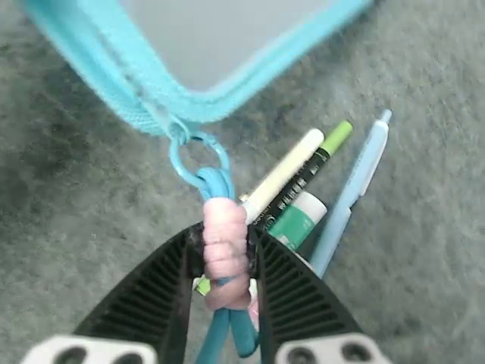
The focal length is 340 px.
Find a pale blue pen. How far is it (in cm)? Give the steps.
Pixel: (356, 186)
Endpoints: (343, 188), (359, 196)
Span in the image = √((359 − 343)² + (196 − 188)²) = 18 px
Real span ≈ 1.2 cm
Distance = focal length × real span / span in the image = 340 × 1.2 / 18 = 22.7 cm
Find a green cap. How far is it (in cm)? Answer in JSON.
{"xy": [339, 134], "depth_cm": 22.1}
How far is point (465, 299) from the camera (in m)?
0.237
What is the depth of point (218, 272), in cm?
11.5
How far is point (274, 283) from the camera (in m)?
0.099
